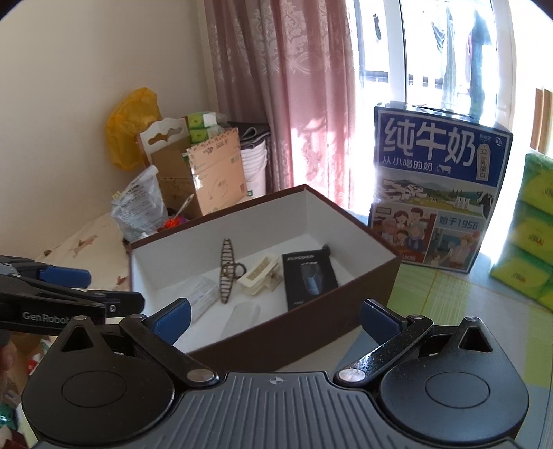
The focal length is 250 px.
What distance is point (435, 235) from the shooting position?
1.264ft

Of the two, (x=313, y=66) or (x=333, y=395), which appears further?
(x=313, y=66)

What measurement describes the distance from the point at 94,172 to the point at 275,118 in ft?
3.870

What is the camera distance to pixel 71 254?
1108 mm

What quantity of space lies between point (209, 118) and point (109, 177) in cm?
75.7

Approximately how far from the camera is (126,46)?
1110 mm

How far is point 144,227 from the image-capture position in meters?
1.064

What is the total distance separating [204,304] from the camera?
15.81 inches

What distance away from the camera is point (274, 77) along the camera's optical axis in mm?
1316

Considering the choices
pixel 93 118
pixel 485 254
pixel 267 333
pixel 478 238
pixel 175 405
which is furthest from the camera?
pixel 93 118

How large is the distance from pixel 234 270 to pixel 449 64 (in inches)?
61.80

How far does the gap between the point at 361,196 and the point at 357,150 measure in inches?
12.40

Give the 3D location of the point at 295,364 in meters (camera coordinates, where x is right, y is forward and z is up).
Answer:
(0.028, 0.317, -0.169)

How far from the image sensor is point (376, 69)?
3.760ft

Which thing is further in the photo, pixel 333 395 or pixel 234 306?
pixel 234 306

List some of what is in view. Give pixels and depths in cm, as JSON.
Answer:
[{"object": "blue milk carton", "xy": [439, 193], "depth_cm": 34.1}, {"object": "translucent pouch", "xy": [243, 317], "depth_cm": 38.7}, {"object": "dark ribbed hair clip", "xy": [226, 273], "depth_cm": 43.4}, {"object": "brown box", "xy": [293, 332], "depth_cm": 27.2}, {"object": "black product box", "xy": [309, 279], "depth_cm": 38.4}]

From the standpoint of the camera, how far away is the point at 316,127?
4.786 feet

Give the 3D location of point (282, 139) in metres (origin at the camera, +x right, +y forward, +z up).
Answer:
(0.054, 1.497, 0.599)
